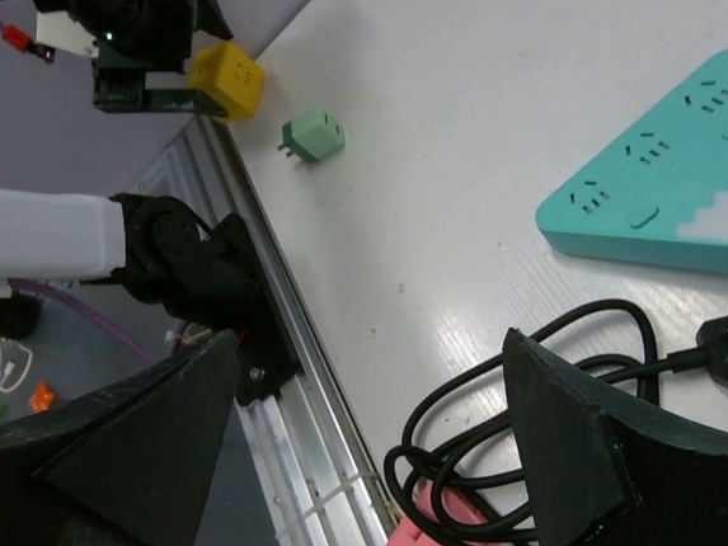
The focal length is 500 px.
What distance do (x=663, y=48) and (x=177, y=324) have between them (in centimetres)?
50.2

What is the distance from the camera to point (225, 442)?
17.62 inches

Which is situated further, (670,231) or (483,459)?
(483,459)

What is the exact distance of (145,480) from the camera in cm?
9.5

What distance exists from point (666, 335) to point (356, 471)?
0.749 feet

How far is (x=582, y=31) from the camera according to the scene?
371 millimetres

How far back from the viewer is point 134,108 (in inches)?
18.89

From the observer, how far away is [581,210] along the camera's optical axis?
295mm

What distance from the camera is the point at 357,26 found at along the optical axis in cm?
52.8

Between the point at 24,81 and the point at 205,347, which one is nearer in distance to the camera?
the point at 205,347

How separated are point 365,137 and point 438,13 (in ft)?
0.45

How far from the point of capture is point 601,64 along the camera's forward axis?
13.94 inches

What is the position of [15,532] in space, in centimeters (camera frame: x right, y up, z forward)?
(-4.4, -3.3, 6.4)

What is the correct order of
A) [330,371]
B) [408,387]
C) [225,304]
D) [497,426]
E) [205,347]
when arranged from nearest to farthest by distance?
[205,347], [497,426], [408,387], [330,371], [225,304]

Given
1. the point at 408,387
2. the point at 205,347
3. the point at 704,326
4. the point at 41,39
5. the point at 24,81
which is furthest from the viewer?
the point at 24,81

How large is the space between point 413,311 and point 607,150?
0.570 ft

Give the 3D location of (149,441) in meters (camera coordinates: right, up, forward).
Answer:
(-0.041, -0.032, 0.096)

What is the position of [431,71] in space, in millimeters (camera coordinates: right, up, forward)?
(61, 181, 448)

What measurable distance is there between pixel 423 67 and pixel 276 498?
392mm

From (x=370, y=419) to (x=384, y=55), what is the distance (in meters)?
0.34

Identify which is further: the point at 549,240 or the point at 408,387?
the point at 408,387

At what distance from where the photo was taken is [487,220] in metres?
0.37

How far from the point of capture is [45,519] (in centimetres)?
6.8
